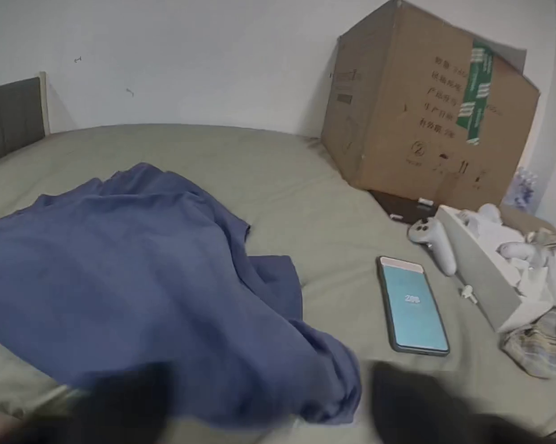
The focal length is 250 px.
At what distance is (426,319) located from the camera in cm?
26.4

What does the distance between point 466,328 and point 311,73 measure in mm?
1110

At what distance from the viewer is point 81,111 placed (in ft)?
3.345

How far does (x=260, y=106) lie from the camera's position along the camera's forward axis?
1094 millimetres

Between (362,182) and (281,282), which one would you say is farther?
(362,182)

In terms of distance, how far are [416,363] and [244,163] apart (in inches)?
22.40

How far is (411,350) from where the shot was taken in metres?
0.224

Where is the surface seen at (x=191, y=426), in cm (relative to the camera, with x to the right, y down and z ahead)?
(-6.3, 14.7, 13.6)

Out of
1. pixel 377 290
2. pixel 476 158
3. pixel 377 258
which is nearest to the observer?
pixel 377 290

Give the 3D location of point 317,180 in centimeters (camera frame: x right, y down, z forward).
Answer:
(9.7, -10.4, 62.1)

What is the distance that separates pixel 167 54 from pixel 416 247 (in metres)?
1.233

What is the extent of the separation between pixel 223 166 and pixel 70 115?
3.857 feet

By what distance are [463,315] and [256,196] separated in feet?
1.321

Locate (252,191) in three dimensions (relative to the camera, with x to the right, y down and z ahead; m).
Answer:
(-0.049, -0.061, 0.497)

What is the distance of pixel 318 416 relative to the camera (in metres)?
0.152

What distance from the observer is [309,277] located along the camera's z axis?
30.6 cm

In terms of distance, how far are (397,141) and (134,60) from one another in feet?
3.876

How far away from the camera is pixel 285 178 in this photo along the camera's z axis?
586 millimetres

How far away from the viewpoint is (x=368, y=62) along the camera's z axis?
586mm

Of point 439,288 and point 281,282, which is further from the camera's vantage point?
point 439,288

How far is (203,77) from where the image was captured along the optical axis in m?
1.017

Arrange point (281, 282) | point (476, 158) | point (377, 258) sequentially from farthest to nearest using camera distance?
point (476, 158) > point (377, 258) > point (281, 282)

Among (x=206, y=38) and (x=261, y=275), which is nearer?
(x=261, y=275)
